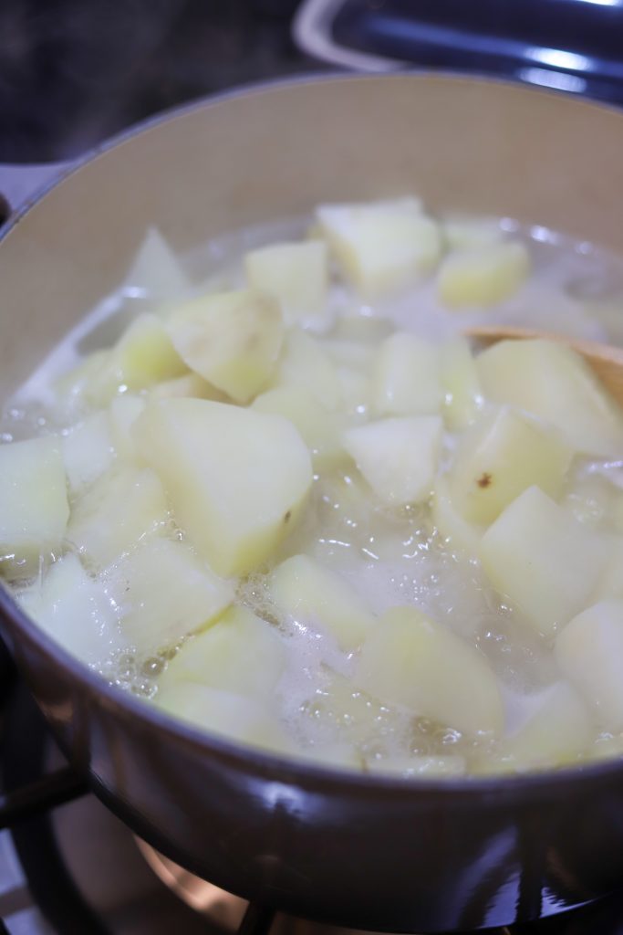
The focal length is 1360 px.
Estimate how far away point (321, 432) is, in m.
0.402
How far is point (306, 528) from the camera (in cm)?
39.0
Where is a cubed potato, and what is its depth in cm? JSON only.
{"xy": [226, 476], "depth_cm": 36.1}
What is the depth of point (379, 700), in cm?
33.8
